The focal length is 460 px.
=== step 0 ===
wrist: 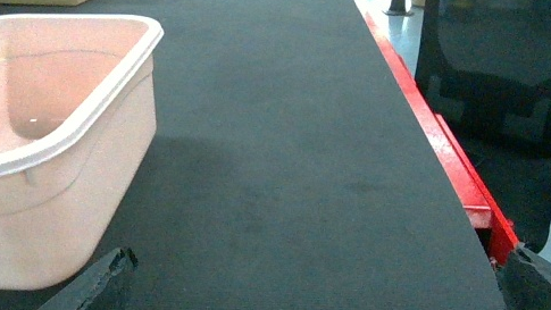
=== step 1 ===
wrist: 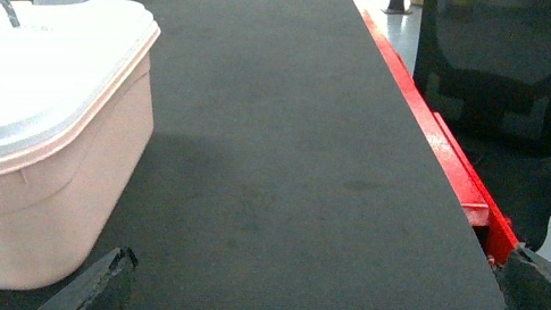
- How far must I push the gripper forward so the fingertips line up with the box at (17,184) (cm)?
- roughly 16.4 cm
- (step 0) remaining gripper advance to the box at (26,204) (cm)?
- roughly 16.8 cm
